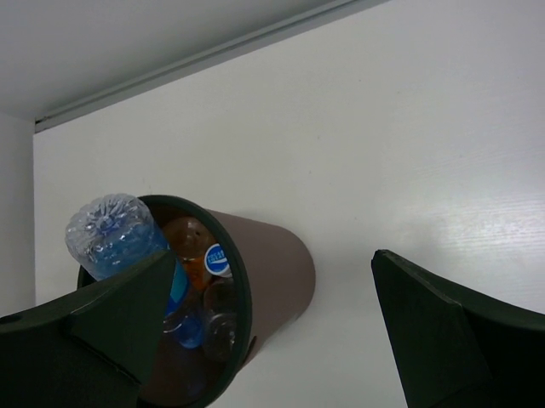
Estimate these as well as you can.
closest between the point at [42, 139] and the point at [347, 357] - the point at [347, 357]
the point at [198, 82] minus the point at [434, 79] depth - 16 cm
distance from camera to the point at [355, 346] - 46 cm
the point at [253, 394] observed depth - 51 cm
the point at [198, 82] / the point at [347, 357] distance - 52 cm
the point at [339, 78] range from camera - 50 cm
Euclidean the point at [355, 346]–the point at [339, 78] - 39 cm
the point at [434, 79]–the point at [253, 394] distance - 53 cm
